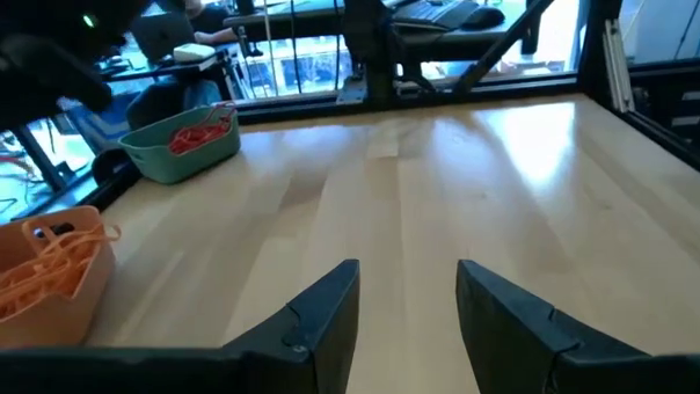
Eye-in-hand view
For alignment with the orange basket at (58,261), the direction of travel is left.
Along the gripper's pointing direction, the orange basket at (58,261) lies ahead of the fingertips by 18.8 centimeters.
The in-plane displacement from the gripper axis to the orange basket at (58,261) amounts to 28.2 centimeters left and 9.3 centimeters down.
